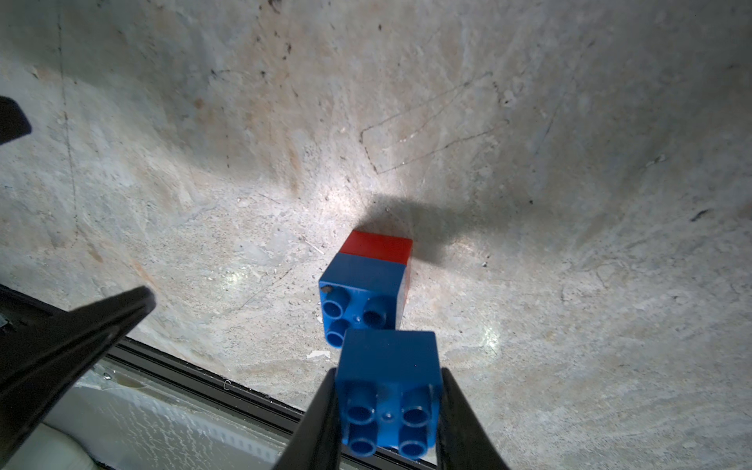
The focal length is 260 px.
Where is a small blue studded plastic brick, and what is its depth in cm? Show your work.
Pixel: (387, 380)
Endpoints: (336, 392), (440, 396)
Apparent size = √((440 − 336)² + (396 − 392)²) = 104 px
Actual size ≈ 3.2 cm
Distance = focal length × actual size / apparent size = 260 × 3.2 / 104 = 8.0 cm
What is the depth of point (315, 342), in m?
0.183
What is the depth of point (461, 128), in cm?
10.4
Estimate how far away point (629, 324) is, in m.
0.126
